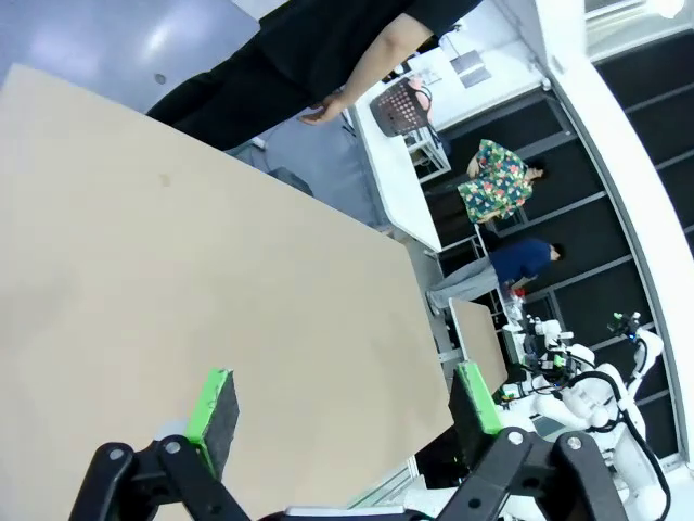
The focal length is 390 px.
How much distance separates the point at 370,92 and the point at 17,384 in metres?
1.823

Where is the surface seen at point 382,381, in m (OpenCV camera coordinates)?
(0.077, 0.246, 0.821)

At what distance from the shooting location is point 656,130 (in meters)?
2.788

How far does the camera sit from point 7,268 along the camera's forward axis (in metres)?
0.265

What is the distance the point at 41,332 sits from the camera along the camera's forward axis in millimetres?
281

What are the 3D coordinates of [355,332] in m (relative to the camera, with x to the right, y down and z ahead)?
(0.018, 0.133, 0.794)

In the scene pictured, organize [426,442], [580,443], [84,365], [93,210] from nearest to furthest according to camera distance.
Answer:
[580,443], [84,365], [93,210], [426,442]

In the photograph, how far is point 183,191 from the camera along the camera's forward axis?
0.510 metres

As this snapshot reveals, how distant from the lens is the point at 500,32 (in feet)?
11.598

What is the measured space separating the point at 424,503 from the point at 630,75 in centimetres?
421.9

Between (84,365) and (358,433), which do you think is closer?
(84,365)

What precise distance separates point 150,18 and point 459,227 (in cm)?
277.0

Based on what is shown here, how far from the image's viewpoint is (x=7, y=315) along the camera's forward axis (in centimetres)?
25.4

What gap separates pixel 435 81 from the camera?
12.772 ft

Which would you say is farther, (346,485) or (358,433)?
(358,433)

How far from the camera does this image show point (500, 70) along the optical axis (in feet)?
11.838

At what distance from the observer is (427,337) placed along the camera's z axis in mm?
1166

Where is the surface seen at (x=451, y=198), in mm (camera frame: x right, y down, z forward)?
(877, -575, 3169)

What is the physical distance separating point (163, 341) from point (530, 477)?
40.3cm

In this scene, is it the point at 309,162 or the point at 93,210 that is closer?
the point at 93,210

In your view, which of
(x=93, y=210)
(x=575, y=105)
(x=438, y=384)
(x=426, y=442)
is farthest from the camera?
(x=575, y=105)

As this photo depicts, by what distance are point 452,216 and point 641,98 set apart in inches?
95.60

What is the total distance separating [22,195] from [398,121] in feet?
5.077
